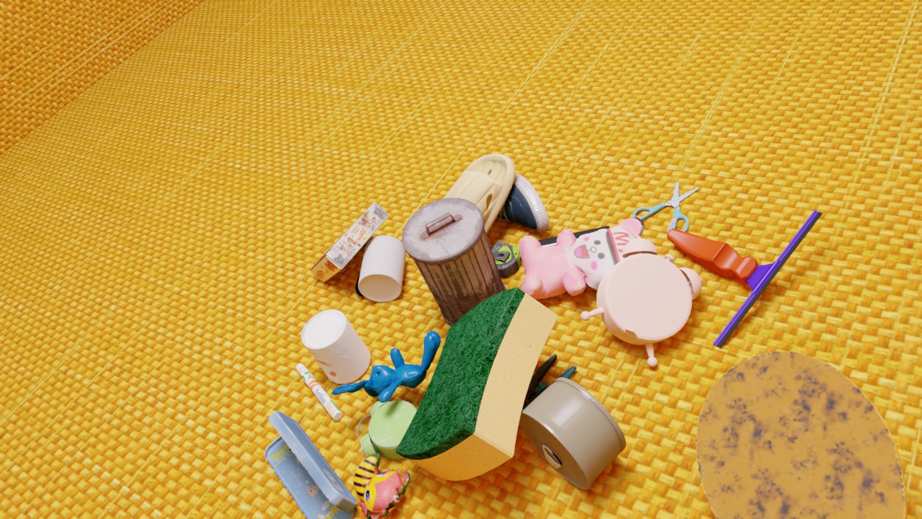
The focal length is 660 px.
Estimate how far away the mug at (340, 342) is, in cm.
110.5
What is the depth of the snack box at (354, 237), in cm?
126.7
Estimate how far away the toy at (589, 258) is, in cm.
108.5
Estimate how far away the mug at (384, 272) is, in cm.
123.1
